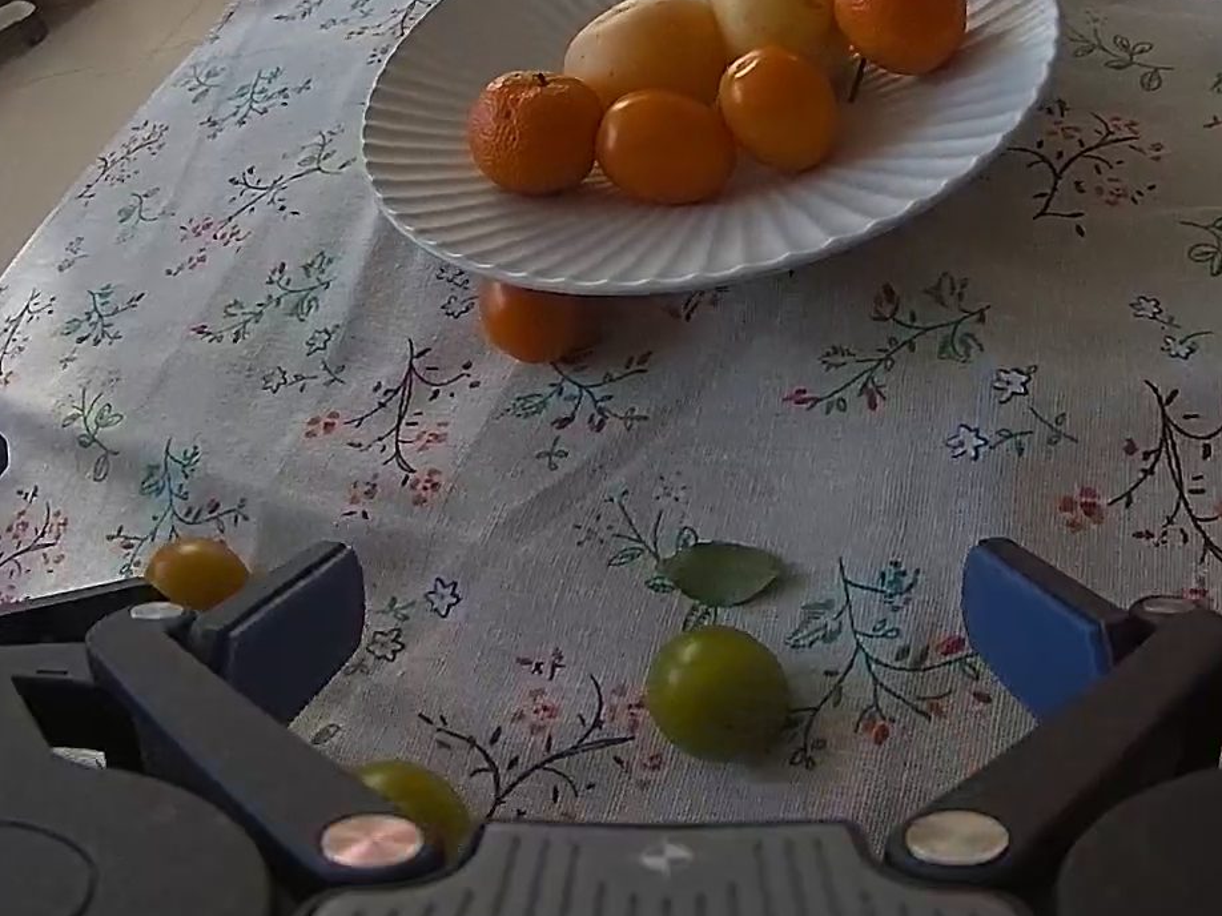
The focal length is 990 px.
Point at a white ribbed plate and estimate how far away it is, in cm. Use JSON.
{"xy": [992, 4], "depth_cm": 27.3}
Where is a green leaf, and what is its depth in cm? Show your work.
Position in the image: (726, 570)
Opposite edges: (664, 566), (779, 585)
Size in the image = sqrt((779 - 664)**2 + (585 - 566)**2) = 117 px
True size ~ 2.6 cm
Distance = focal length * true size / size in the image = 990 * 2.6 / 117 = 22.0 cm
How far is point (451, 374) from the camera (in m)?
0.275
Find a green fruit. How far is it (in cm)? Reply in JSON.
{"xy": [715, 692], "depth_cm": 17.4}
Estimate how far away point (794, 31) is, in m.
0.270
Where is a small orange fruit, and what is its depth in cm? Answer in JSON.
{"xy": [196, 570], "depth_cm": 22.1}
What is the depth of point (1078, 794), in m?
0.058
